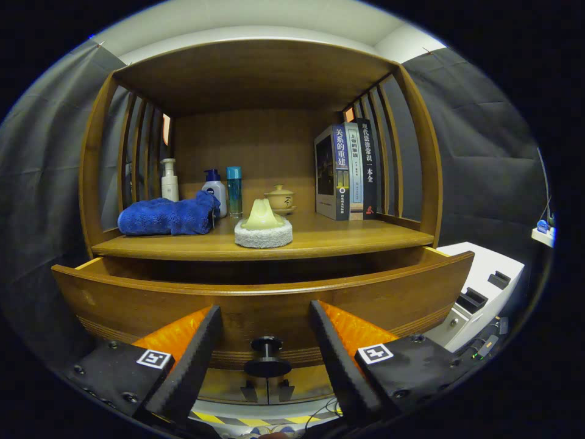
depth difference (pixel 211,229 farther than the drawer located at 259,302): 7.7 inches
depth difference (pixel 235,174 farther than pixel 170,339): 16.0 inches
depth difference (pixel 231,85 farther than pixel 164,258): 5.9 inches
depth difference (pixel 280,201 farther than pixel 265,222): 10.4 inches
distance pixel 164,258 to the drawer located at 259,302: 5.9 inches
